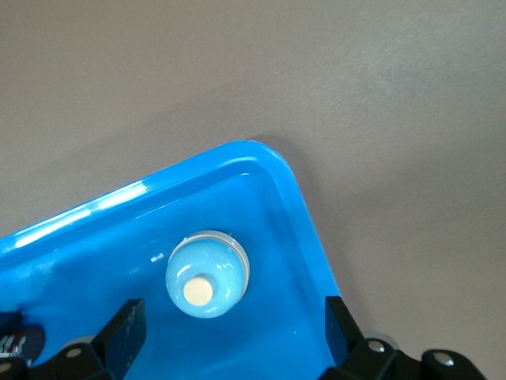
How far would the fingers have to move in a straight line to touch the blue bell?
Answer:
~5.3 cm
